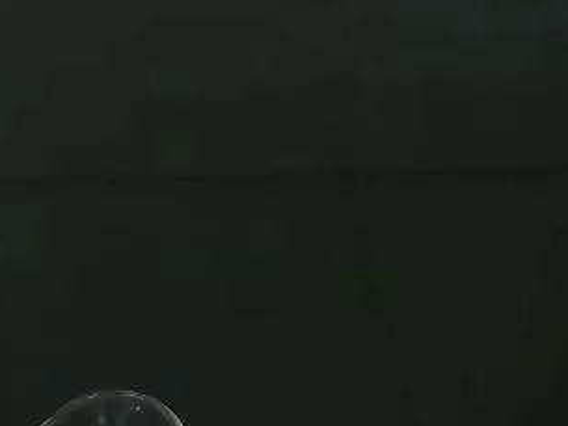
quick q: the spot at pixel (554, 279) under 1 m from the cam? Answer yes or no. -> yes
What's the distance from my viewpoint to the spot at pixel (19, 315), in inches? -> Maybe 26.8 in.
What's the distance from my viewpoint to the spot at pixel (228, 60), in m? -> Estimated at 0.917 m.
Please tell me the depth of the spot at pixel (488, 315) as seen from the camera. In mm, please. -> Around 715 mm.
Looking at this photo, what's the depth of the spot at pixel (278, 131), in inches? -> The depth is 33.3 in.
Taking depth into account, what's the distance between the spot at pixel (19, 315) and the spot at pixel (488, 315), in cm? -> Close to 28.7 cm.
